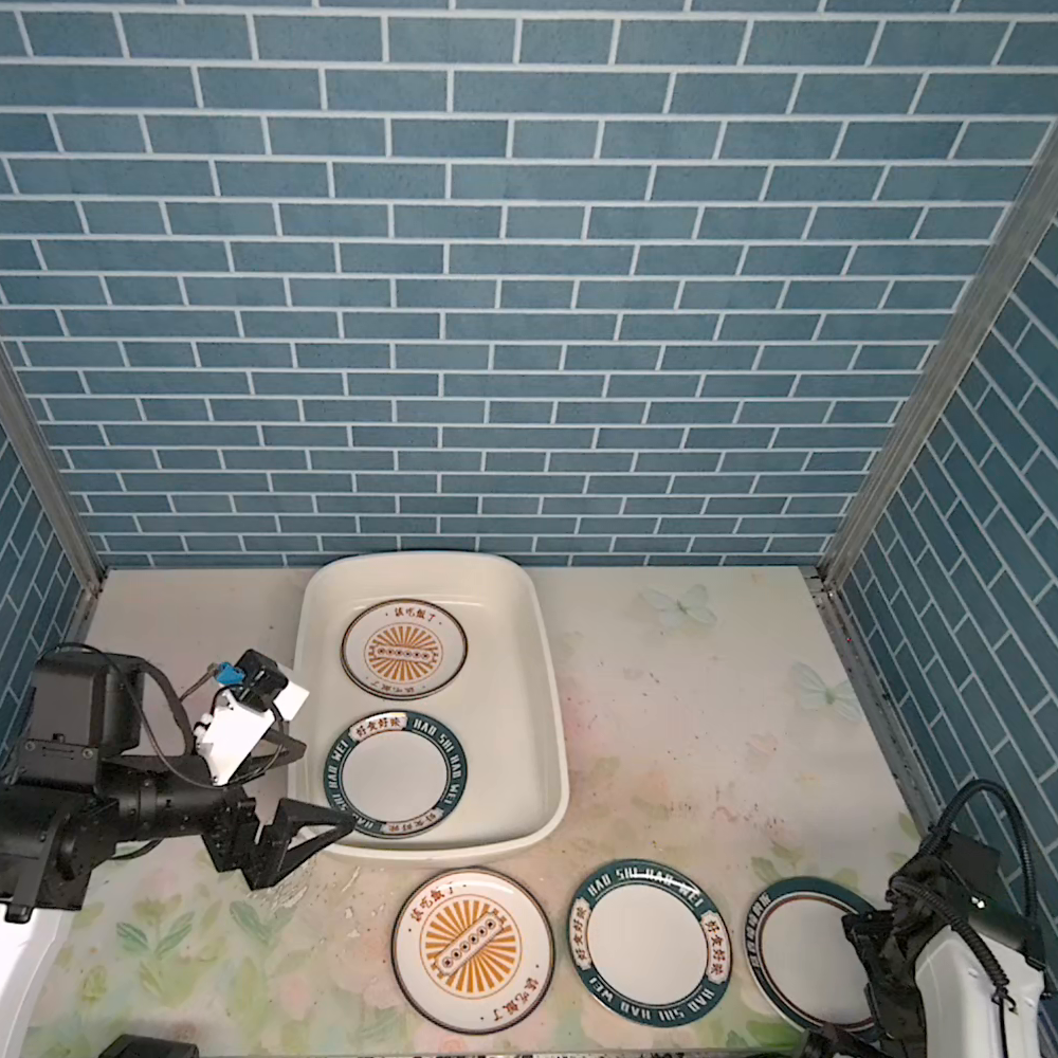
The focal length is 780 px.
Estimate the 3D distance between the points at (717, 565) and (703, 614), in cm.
12.9
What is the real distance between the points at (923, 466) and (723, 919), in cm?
68.3
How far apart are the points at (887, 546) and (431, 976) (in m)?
0.893
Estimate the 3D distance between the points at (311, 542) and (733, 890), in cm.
78.1
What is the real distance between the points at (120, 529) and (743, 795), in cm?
98.5
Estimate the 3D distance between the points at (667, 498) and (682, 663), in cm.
25.0
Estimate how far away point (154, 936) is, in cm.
87.2
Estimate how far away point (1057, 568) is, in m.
0.835
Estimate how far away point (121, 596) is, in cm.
123.0
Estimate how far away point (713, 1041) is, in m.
0.807
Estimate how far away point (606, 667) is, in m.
1.121
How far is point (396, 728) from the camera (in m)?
1.033
